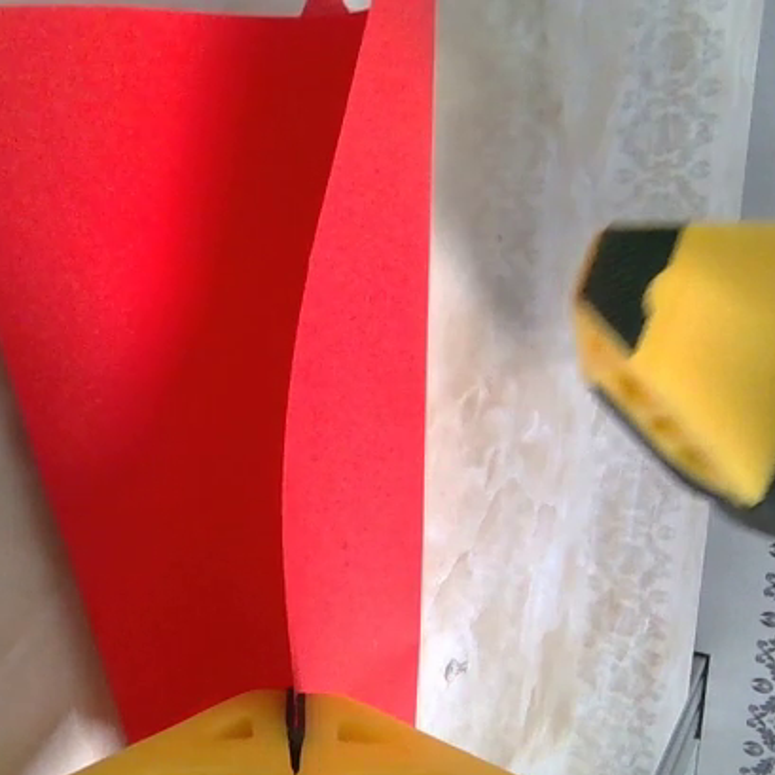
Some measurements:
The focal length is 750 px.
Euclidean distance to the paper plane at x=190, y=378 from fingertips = 1.8 inches
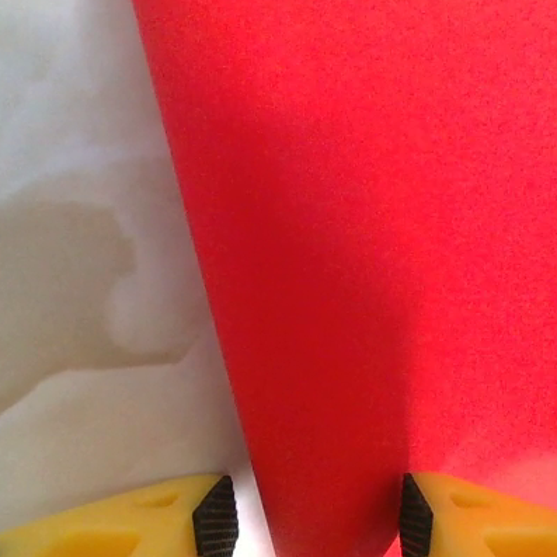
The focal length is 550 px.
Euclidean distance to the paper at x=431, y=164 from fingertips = 2.3 inches
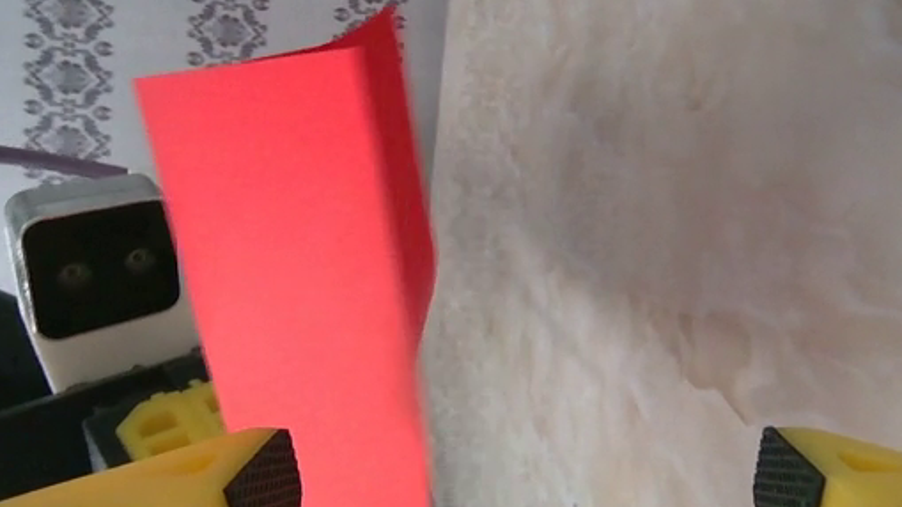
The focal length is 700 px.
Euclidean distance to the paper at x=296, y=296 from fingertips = 2.2 inches
